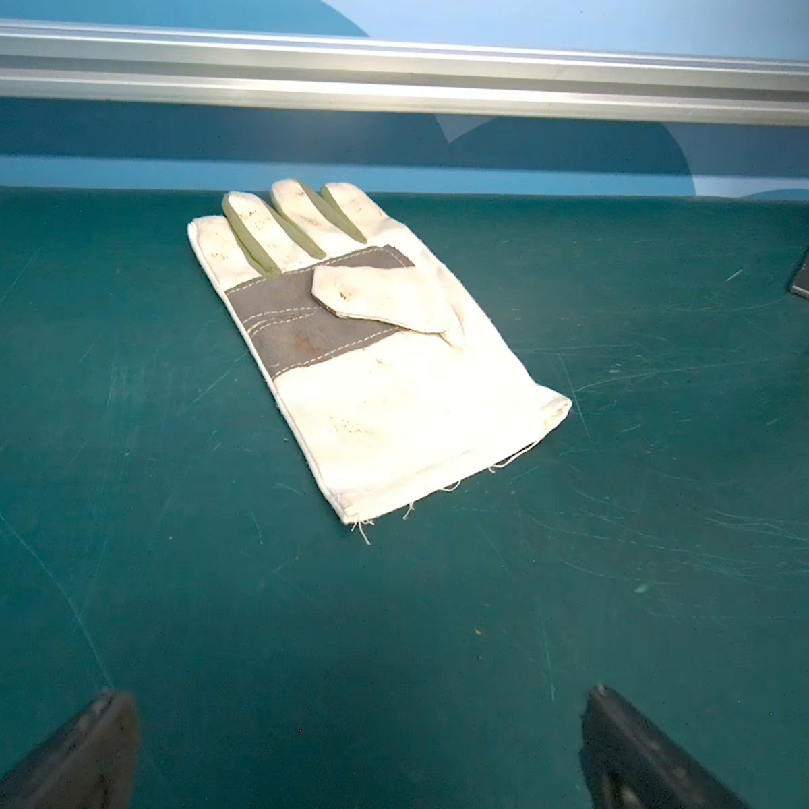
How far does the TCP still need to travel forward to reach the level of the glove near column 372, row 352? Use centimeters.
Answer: 16.5 cm.
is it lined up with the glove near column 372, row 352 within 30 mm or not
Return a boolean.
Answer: True
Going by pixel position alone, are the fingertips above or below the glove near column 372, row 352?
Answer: Below.
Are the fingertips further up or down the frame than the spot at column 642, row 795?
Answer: Up.
